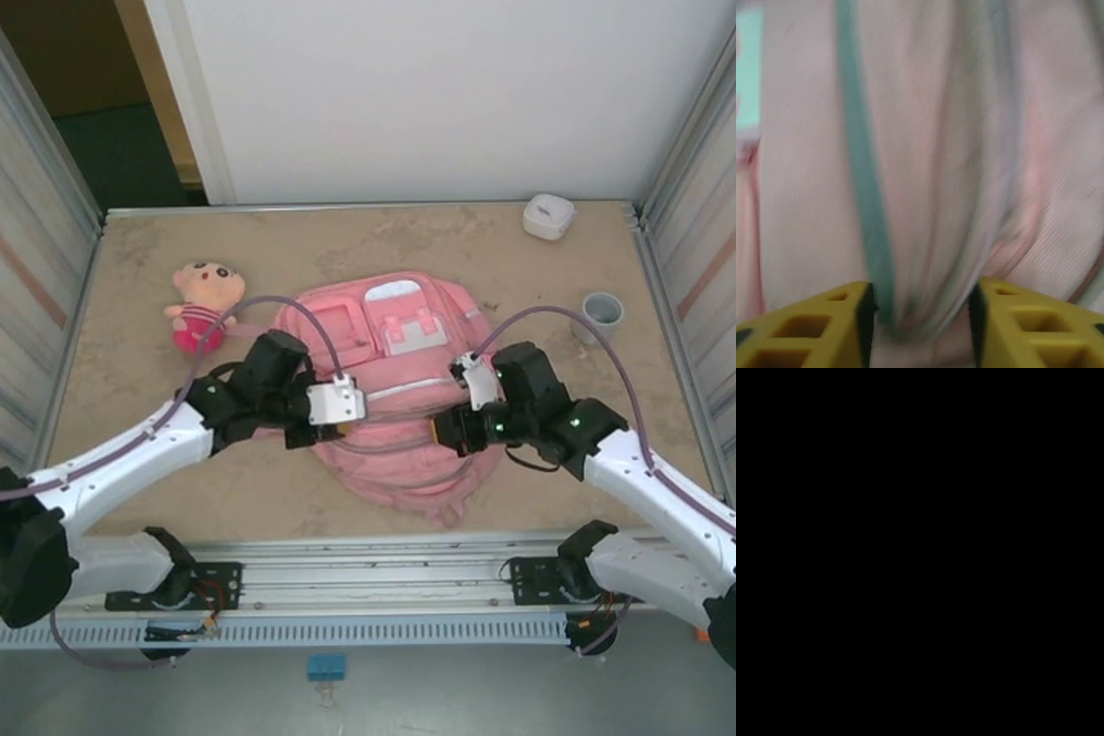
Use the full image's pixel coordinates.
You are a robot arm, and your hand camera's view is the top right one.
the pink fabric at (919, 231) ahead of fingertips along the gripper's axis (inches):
1
